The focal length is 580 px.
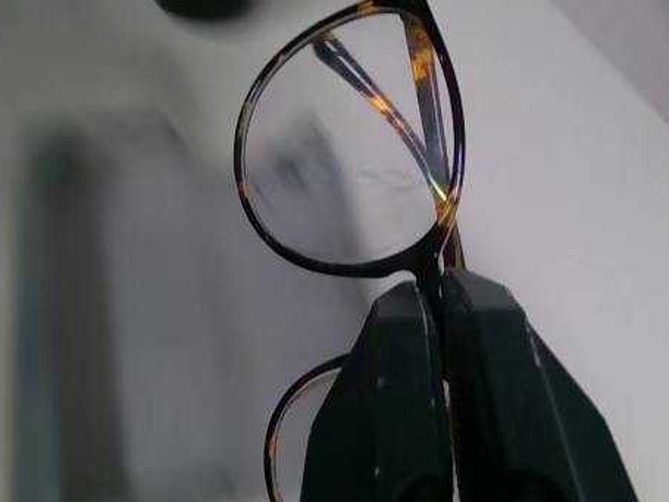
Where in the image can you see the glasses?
(352, 143)

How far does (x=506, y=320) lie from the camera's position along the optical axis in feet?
0.238

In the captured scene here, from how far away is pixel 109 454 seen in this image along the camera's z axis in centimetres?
19.4

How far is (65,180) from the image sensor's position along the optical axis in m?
0.250

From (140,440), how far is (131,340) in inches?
1.48

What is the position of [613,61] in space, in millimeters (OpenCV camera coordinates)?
(223, -152, 449)

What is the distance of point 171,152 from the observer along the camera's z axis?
0.271 m

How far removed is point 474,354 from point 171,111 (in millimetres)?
250

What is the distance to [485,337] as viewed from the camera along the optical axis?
0.070m

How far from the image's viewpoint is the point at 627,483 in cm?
5.9

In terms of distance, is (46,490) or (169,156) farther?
(169,156)

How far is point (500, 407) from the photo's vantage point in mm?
62

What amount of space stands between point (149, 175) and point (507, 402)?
229mm

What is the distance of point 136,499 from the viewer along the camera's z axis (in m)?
0.188

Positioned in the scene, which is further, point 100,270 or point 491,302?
point 100,270

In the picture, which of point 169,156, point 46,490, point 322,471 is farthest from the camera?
point 169,156

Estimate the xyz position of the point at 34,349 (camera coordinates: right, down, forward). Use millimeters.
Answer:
(-104, 34, 208)
